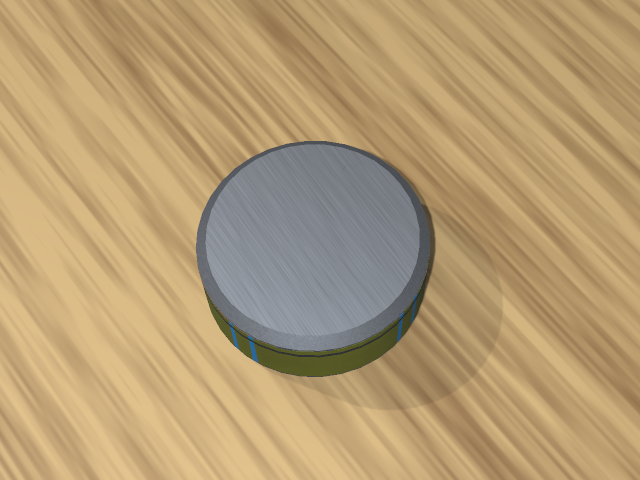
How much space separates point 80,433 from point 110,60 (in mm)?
165

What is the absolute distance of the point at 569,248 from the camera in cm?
42.8

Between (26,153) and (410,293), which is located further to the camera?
(26,153)

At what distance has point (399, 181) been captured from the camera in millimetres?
404

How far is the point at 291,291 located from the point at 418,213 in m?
0.055

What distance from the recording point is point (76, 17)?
0.485 m

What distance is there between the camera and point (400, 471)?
391 mm

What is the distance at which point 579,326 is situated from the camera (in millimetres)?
414

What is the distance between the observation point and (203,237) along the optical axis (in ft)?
1.300

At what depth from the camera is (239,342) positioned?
1.307ft

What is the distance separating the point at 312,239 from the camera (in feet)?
1.291

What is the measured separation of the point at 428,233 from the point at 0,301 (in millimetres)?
167

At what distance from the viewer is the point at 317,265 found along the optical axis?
38.9 cm

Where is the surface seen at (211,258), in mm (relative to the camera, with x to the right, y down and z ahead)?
(-39, 7, 391)

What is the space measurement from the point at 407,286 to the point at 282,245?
0.154 ft

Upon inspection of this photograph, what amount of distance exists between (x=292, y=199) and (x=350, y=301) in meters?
0.046

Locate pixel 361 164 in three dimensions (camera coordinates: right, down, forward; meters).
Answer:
(0.015, -0.028, 0.407)

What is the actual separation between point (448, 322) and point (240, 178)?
95 mm

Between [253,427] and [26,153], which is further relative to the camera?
[26,153]

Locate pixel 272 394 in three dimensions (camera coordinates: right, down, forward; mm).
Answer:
(-18, 57, 405)
